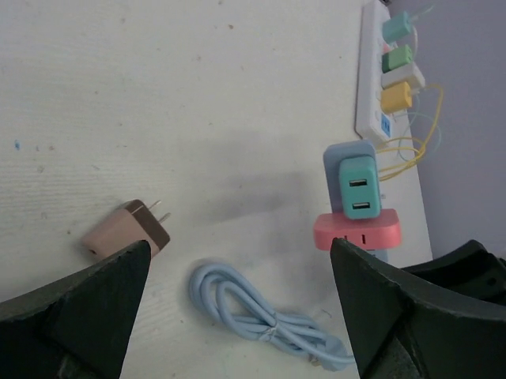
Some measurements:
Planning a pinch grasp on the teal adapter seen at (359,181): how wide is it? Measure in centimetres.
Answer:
2.6 centimetres
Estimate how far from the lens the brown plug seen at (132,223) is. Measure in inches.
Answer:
8.5 inches
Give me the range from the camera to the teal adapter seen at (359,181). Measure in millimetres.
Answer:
225 millimetres
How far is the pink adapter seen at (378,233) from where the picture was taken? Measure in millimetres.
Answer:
219 millimetres
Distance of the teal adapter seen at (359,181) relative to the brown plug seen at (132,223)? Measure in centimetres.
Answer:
16.5 centimetres
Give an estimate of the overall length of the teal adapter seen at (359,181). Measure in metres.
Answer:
0.046 metres
